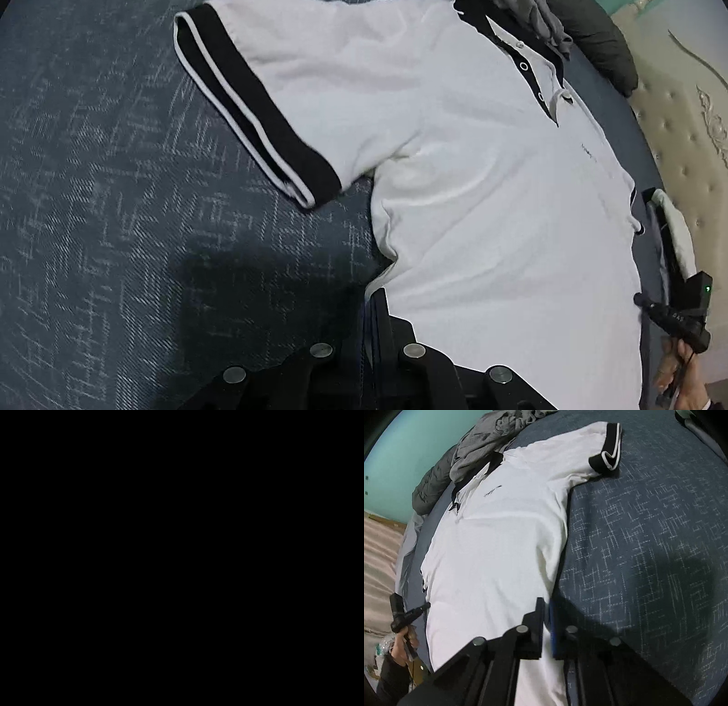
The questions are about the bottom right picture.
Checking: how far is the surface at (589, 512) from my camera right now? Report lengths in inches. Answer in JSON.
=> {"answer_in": 5.1}
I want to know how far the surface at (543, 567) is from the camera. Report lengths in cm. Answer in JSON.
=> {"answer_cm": 13.5}
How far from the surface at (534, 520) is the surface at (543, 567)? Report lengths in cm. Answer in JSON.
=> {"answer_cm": 5.7}
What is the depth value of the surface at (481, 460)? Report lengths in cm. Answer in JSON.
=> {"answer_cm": 32.1}
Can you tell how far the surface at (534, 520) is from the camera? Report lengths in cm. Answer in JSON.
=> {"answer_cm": 15.3}
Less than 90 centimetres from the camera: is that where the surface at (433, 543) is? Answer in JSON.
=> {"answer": true}
